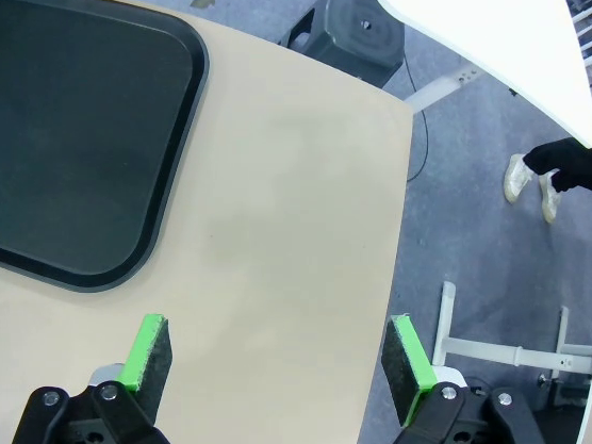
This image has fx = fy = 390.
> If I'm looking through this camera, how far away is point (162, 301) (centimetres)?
30.8 centimetres
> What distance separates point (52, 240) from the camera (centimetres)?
27.7 centimetres
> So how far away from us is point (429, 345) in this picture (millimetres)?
1384 millimetres
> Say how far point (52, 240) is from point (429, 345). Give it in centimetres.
140.2 centimetres
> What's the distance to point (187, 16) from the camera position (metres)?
0.348 metres
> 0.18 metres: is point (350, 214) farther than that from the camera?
yes
